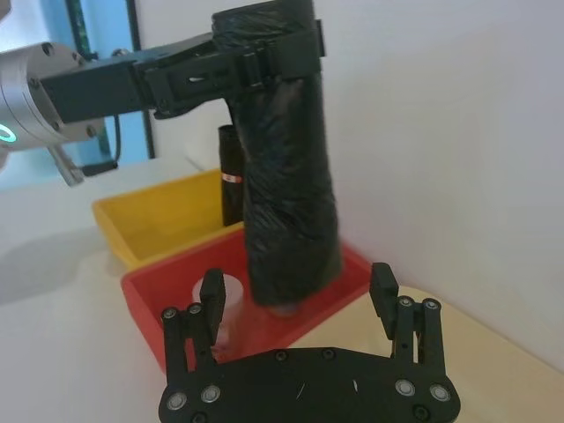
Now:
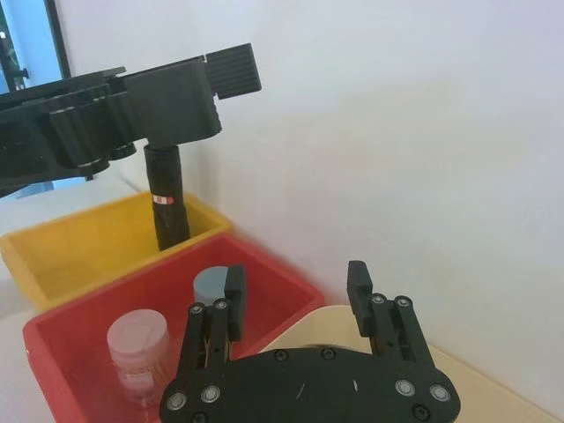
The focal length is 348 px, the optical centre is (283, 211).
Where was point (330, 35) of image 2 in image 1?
[414, 27]
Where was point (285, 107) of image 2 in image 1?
[359, 95]
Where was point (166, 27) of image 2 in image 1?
hidden
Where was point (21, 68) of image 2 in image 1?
[92, 51]
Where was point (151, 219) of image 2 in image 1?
[219, 196]
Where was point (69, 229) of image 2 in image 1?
[146, 200]
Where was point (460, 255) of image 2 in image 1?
[530, 245]
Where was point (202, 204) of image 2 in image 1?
hidden
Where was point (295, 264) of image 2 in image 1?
[355, 246]
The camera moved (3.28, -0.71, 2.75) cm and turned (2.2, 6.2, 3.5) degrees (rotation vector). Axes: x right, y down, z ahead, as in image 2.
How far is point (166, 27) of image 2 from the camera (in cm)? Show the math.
Match in image 1: hidden, so can't triangulate
Depth by eye ≈ 46.5 cm
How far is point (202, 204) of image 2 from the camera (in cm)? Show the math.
Match in image 1: hidden, so can't triangulate
Depth by eye ≈ 52.9 cm
